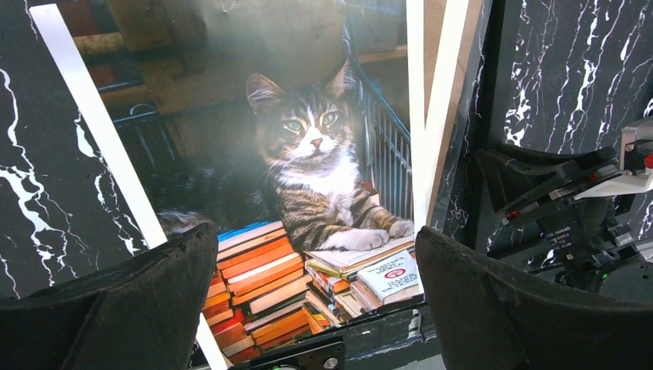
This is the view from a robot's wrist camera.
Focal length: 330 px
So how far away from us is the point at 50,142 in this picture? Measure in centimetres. Approx. 25.2 centimetres
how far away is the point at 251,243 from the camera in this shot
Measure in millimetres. Approx. 345 millimetres
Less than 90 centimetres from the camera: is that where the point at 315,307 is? Yes
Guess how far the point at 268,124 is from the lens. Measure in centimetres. Approx. 30.1 centimetres
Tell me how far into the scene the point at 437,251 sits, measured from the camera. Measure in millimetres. Approx. 120 millimetres
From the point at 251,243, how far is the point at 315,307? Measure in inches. Approx. 5.2 inches
